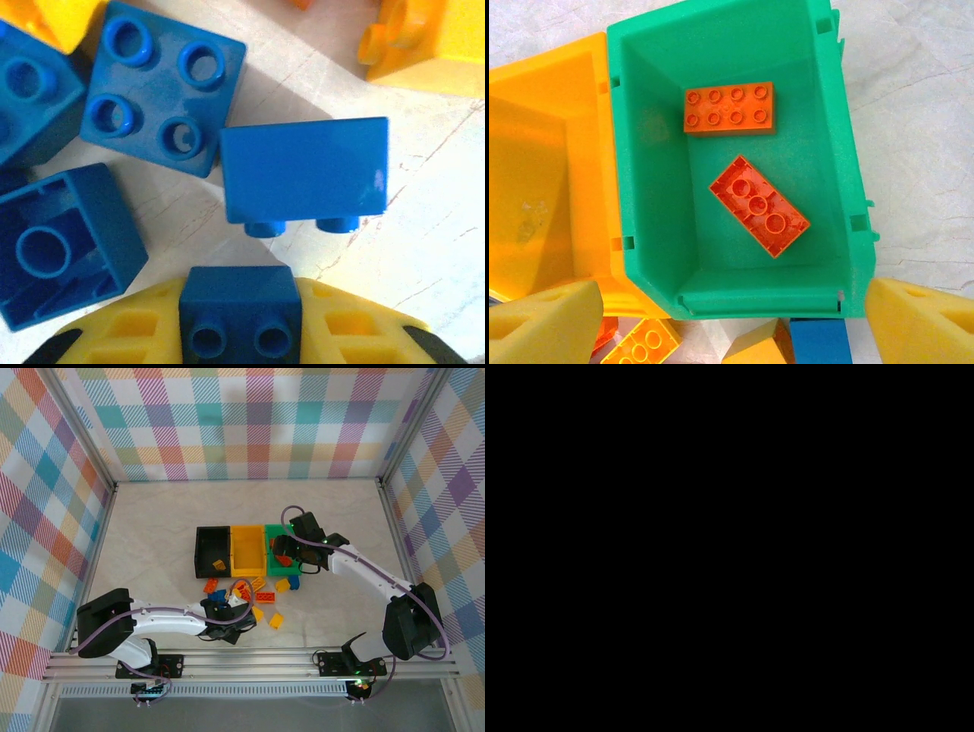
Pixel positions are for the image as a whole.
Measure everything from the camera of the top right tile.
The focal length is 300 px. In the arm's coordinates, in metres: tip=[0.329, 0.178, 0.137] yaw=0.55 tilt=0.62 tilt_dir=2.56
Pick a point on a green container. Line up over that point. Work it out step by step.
Green container: pixel (834, 114)
Going straight down, the gripper lands at: (777, 254)
Offset right in the image ≈ 0.034 m
Offset up in the image ≈ 0.068 m
Image right, in the arm's axes = (cos(yaw), sin(yaw)) = (cos(0.55), sin(0.55)) = (0.853, 0.523)
Image up, in the arm's axes = (-sin(yaw), cos(yaw)) = (-0.523, 0.853)
Move = offset right · image right + offset up · image up = 0.034 · (0.853, 0.523) + 0.068 · (-0.523, 0.853) = (-0.007, 0.076) m
Goal = tip + move = (0.329, 0.178) + (-0.007, 0.076) = (0.322, 0.254) m
Distance to move = √((-0.007)² + 0.076²) = 0.076 m
Lined up before the move (within 0.02 m)? 0.076 ≥ 0.02, so no
